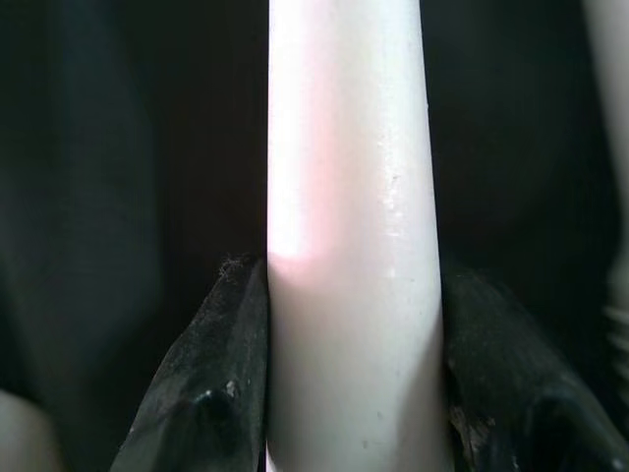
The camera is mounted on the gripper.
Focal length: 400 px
(1) How far does pixel <317, 84> lie from the point of view of this shot? No need to be exact.
Solution: 75 mm
(2) Give an estimate of the distance between pixel <399, 82> and pixel <327, 230>. No need to be exact.
Solution: 32 mm
(3) Guess how far pixel <311, 63> is from the lens. No need to be exact.
Solution: 76 mm
(4) Between pixel <467, 368> and pixel <352, 212>, how far is it? No need to be exact.
Solution: 32 mm
(5) How much is the distance from pixel <311, 63> to pixel <421, 151>? No need to be exact.
Solution: 27 mm
(6) Estimate how far from the lens pixel <352, 212> is. No need to be exact.
Solution: 71 mm
